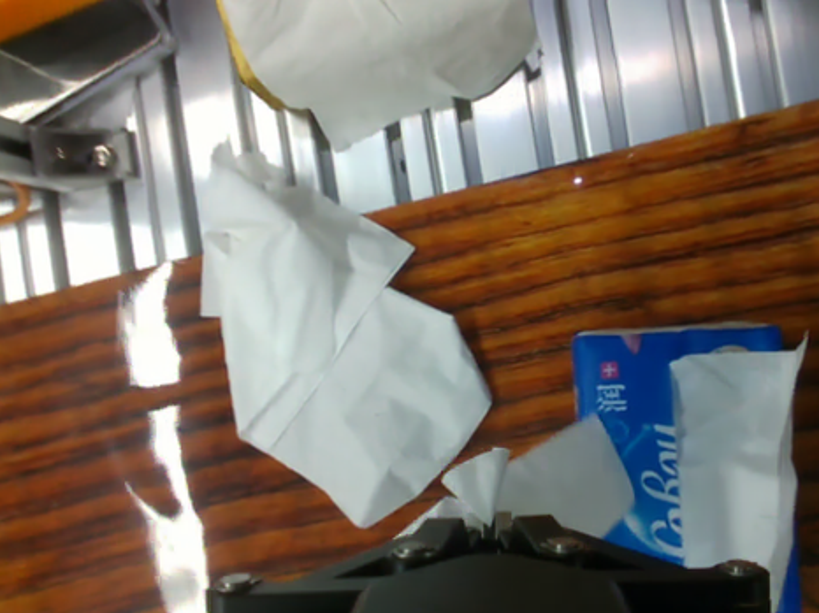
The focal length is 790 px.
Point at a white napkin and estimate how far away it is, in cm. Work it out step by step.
Pixel: (354, 378)
Edge pixels: (204, 250), (462, 445)
Span in the image = sqrt((462 - 204)^2 + (445 - 250)^2) = 323 px
Physical span ≈ 17.2 cm
Depth = focal length * physical span / span in the image = 790 * 17.2 / 323 = 42.1 cm
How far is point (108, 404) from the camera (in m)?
0.44
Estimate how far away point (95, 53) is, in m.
0.43
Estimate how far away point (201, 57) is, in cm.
43.9
